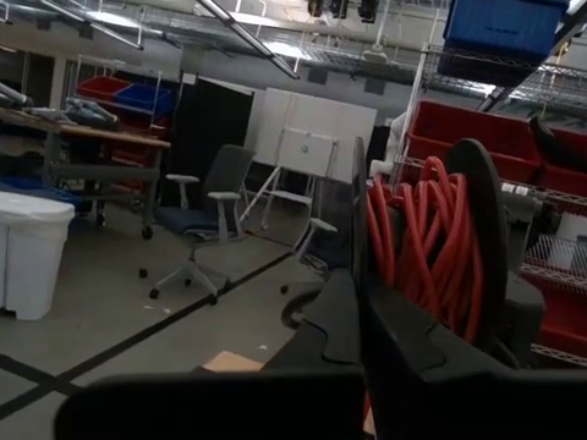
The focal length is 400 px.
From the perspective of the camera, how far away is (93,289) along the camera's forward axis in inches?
106.79

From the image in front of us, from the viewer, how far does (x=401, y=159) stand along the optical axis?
1.742m

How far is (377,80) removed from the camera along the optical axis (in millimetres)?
5083

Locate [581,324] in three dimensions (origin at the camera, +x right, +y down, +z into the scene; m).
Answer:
(1.327, 0.483, 1.696)

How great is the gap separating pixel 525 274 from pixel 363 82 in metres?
3.923

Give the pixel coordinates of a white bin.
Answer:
(11,249)

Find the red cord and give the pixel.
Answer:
[423,249]

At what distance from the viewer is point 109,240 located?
3761 mm

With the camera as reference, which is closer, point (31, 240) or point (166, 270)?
point (31, 240)

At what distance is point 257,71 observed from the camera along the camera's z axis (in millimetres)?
5472

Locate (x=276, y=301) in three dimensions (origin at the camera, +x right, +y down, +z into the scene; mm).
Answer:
(-125, 648, 3175)

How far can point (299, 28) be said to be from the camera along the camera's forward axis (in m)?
4.597

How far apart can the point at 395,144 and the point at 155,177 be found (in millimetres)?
2223

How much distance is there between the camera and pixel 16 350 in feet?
6.312

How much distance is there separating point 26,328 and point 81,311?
0.304 m

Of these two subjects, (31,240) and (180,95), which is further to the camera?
(180,95)

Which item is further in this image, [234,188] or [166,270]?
[166,270]

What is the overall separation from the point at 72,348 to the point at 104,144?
2.176m

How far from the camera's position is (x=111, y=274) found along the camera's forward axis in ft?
9.848
